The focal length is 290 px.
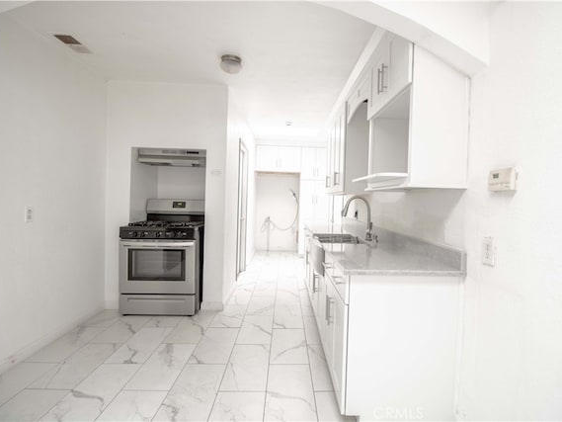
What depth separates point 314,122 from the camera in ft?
15.3

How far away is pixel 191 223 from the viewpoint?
10.7ft

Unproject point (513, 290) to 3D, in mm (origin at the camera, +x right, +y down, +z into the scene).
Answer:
(972, 330, 1184)

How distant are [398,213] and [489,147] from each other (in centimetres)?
106

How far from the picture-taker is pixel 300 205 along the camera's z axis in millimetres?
6112

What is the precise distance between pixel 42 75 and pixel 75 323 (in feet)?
6.96

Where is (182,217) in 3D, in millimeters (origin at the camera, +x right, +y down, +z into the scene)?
(-1170, 82, 3549)

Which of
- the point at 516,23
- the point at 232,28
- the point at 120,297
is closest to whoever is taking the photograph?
the point at 516,23

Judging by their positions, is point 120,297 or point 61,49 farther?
point 120,297

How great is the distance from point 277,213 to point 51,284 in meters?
4.67

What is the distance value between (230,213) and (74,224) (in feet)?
4.96

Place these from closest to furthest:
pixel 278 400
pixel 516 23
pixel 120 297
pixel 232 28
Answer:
pixel 516 23 < pixel 278 400 < pixel 232 28 < pixel 120 297

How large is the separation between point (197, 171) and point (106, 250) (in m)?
1.33

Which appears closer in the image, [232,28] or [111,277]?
[232,28]

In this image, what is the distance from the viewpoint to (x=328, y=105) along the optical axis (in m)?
3.79

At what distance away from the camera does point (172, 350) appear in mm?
2352

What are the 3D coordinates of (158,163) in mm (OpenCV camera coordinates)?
(-1372, -534, 3366)

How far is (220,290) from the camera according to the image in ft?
10.6

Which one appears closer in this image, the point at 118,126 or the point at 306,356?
the point at 306,356

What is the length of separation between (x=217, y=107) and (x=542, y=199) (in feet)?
9.64

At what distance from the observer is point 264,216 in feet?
22.2

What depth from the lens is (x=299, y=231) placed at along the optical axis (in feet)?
20.9

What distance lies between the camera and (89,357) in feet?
7.40
